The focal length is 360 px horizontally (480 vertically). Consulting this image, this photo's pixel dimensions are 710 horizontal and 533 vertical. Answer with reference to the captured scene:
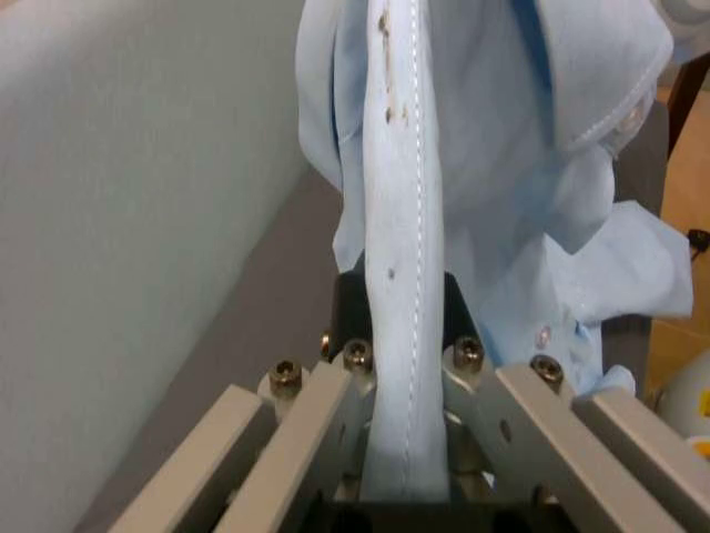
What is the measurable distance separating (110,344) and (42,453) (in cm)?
11.6

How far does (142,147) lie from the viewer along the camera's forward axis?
482mm

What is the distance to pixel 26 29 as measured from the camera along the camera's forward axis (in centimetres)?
38.7

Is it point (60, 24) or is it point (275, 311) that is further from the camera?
point (275, 311)

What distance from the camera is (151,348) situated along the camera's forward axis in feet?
1.78

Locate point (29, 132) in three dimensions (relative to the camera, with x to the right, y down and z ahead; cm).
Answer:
(-34.7, -11.1, 38.3)

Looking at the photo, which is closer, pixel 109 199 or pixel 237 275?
pixel 109 199

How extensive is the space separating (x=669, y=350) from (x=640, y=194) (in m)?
0.43

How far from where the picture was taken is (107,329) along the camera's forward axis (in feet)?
1.58

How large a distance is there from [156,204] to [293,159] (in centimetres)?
28.9

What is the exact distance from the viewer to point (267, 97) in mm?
653

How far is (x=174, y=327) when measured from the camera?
0.57 meters

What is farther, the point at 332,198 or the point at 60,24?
the point at 332,198

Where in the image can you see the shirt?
[405,167]

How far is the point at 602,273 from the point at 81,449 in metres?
0.68

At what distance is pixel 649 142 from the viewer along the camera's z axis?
56.4cm

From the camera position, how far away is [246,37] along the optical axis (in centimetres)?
59.4

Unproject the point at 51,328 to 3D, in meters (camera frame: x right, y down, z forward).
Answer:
(-0.360, 0.052, 0.427)
